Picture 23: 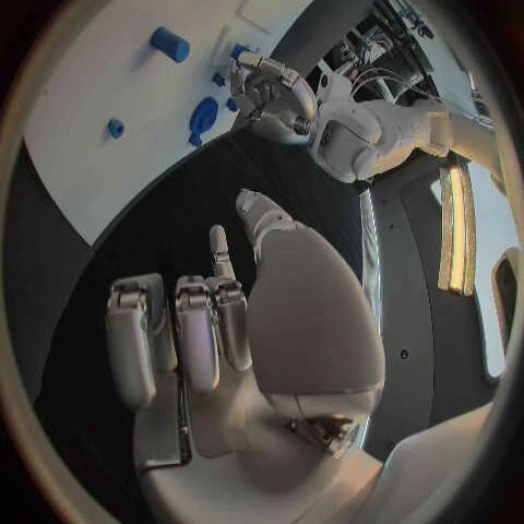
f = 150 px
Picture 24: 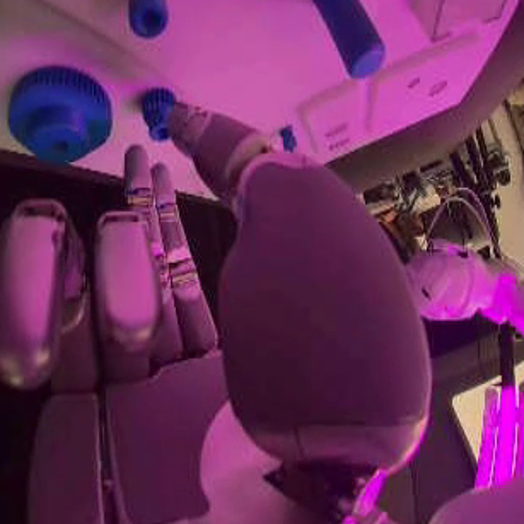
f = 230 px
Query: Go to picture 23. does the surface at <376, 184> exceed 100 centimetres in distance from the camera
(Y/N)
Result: Y
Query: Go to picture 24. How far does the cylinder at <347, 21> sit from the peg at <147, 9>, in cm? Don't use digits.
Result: Seven centimetres
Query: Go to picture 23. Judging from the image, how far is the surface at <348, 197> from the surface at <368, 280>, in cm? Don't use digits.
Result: One hundred centimetres
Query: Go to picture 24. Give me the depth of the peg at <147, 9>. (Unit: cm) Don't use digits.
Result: Five centimetres
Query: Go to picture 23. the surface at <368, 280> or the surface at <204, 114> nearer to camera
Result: The surface at <204, 114>
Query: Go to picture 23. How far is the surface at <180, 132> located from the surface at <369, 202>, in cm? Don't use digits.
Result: Two hundred eighty-seven centimetres
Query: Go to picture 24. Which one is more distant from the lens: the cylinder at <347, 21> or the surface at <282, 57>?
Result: The surface at <282, 57>
